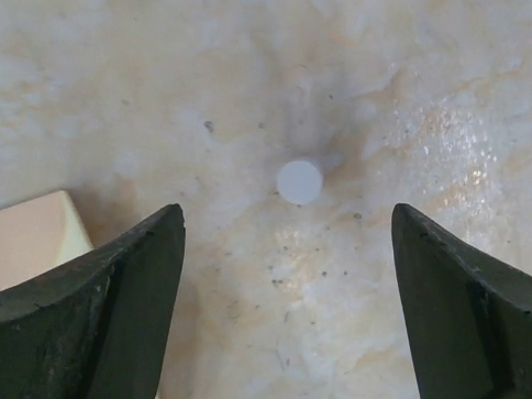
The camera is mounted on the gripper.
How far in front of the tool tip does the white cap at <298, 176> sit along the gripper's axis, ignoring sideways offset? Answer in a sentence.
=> Projected onto the approach axis, the distance from the fingertips to the white cap at <298, 176> comes to 45 mm.
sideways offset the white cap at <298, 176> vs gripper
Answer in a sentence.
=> I need to move sideways to line up with the white cap at <298, 176>, and the move is 3 mm to the right.
